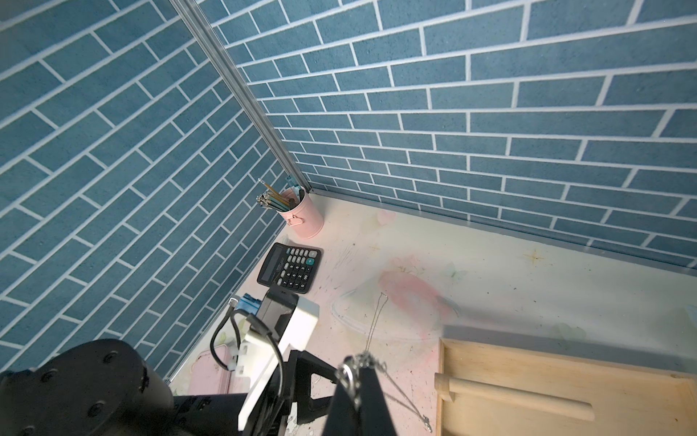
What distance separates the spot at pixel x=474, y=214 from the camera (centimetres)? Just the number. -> 56.8
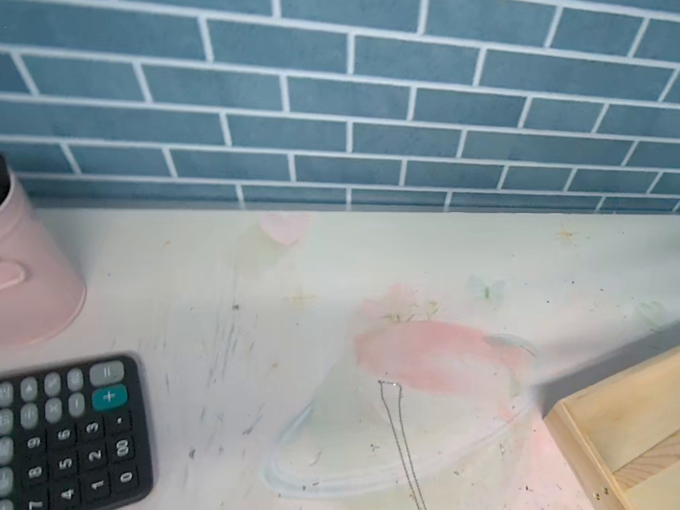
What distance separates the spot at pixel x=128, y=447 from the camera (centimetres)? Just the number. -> 36.0
